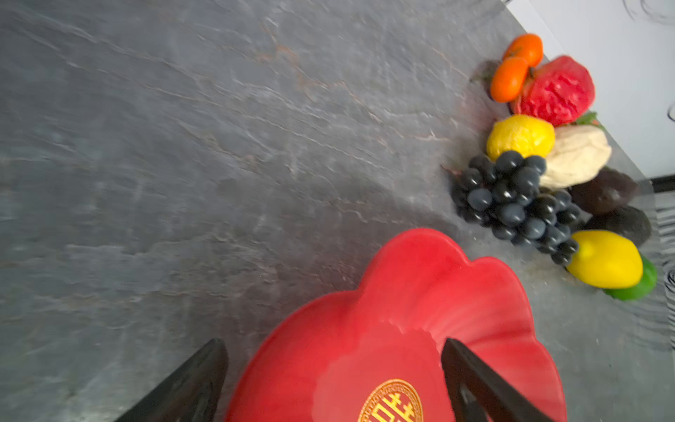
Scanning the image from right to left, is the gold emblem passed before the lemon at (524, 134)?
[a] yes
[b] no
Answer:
[b] no
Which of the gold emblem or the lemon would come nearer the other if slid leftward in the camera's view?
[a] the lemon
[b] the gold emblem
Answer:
[a] the lemon
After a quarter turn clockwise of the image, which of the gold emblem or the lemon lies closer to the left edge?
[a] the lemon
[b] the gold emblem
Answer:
[b] the gold emblem
